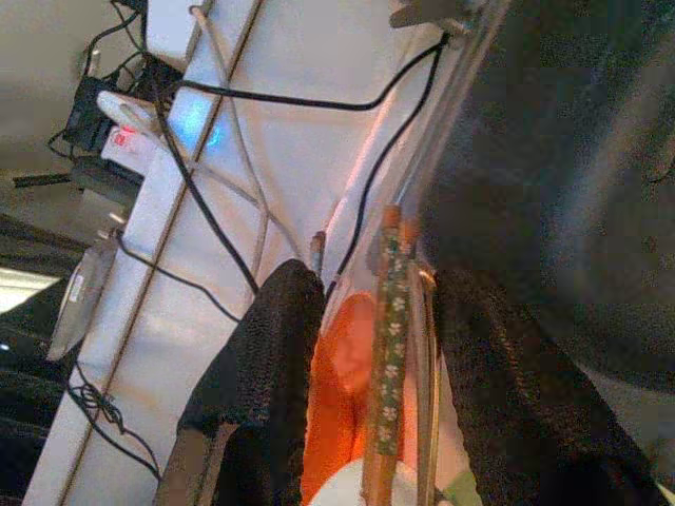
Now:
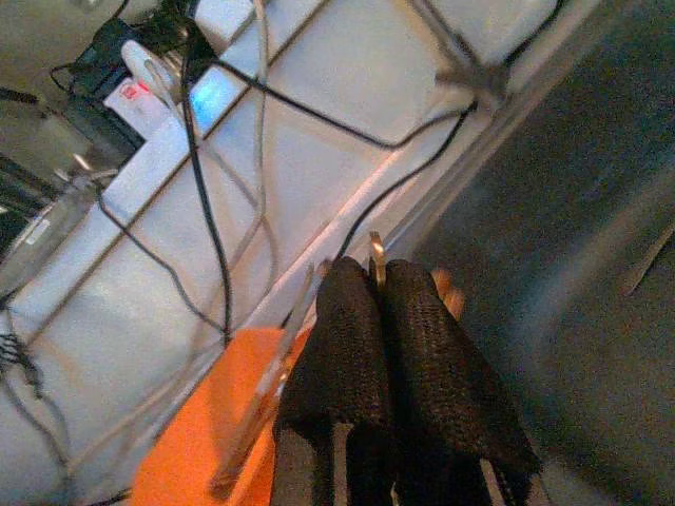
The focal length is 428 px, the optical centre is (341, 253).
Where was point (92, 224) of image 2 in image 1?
[122, 268]
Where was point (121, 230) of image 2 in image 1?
[149, 266]
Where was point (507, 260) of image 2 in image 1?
[524, 180]
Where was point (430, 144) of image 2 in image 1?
[414, 89]
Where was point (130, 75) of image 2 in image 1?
[115, 123]
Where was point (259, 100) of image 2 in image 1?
[230, 105]
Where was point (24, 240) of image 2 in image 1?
[68, 298]
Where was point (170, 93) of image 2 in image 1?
[150, 127]
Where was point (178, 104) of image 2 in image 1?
[161, 135]
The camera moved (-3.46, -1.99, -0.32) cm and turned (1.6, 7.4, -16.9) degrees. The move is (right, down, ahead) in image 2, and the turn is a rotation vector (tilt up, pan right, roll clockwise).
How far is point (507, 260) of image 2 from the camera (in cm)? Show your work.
Match in image 1: (524, 180)
Lens distortion: small
With the camera's turn undone = (524, 180) rotated by (-1.6, -7.4, 16.9) degrees = (473, 241)
Parallax in x = 473 - 507 = -34 px
Pixels from centre = 473 - 341 = 132 px
Depth = (focal length * move right - pixels from centre * move ahead) / parallax = (428 * (-3.46) - 132 * (-0.32)) / (-34) = (-1480.88 - (-42.24)) / (-34) = -1438.64 / (-34) = 42.3 cm
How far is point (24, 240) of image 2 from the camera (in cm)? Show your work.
Match in image 1: (68, 298)
Lens distortion: small
With the camera's turn undone = (68, 298) rotated by (-1.6, -7.4, 16.9) degrees = (-20, 217)
Parallax in x = -20 - 24 = -44 px
Pixels from centre = -20 - 341 = -361 px
Depth = (focal length * move right - pixels from centre * move ahead) / parallax = (428 * (-3.46) - (-361) * (-0.32)) / (-44) = (-1480.88 - 115.52) / (-44) = -1596.4 / (-44) = 36.3 cm
